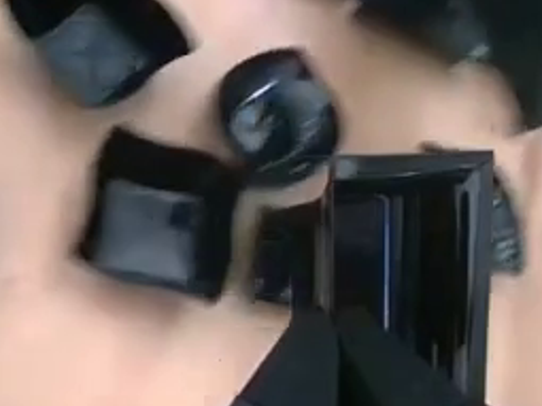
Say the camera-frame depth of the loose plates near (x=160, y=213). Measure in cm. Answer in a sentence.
The loose plates near (x=160, y=213) appear at a camera distance of 40.2 centimeters.
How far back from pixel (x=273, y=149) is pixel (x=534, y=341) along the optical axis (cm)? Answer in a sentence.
The range offset of pixel (x=534, y=341) beyond pixel (x=273, y=149) is 6.7 centimeters.
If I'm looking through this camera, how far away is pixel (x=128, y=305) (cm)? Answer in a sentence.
Seen from the camera, pixel (x=128, y=305) lies at a depth of 38.4 centimeters.
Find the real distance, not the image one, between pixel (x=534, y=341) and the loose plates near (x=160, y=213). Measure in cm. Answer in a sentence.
From pixel (x=534, y=341) to the loose plates near (x=160, y=213) it is 28.7 centimeters.
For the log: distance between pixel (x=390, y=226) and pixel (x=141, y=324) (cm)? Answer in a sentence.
The real-world distance between pixel (x=390, y=226) and pixel (x=141, y=324) is approximately 27.0 centimeters.
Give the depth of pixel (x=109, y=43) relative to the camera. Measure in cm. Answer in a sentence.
The z-distance from the camera to pixel (x=109, y=43) is 42.2 centimeters.
